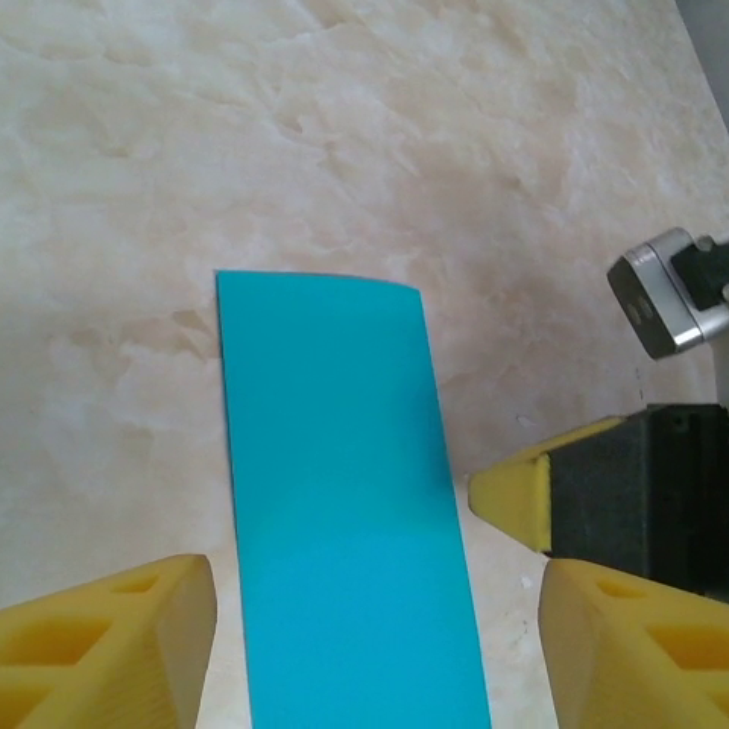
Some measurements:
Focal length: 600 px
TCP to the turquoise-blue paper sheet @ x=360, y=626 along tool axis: 9.0 cm
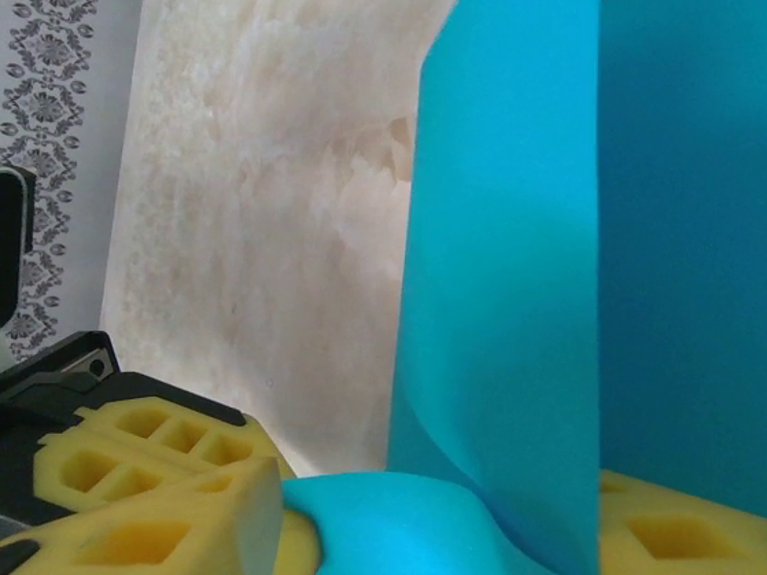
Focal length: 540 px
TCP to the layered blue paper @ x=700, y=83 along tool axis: 3.4 cm
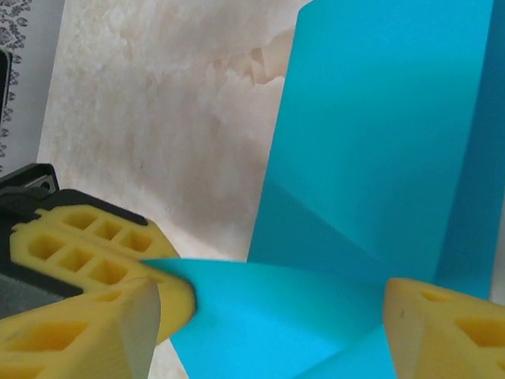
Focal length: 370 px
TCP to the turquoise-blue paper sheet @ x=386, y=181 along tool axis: 4.5 cm
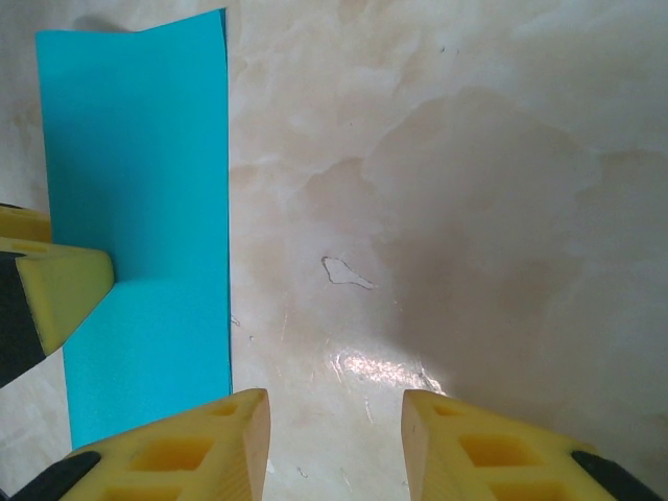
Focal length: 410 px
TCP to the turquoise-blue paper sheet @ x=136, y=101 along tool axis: 9.1 cm
